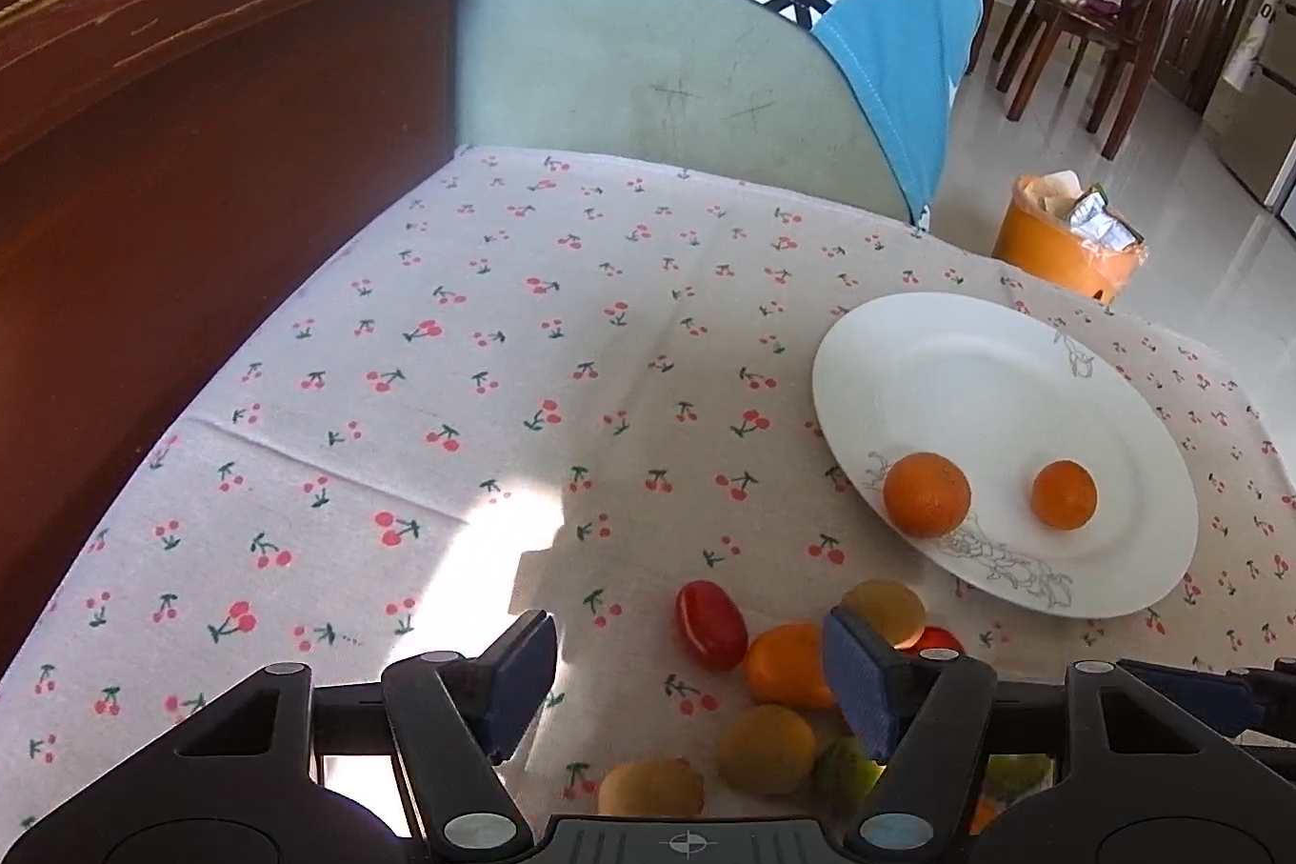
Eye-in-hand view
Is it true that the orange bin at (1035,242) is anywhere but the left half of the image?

yes

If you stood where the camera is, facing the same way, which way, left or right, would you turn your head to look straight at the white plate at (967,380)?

right

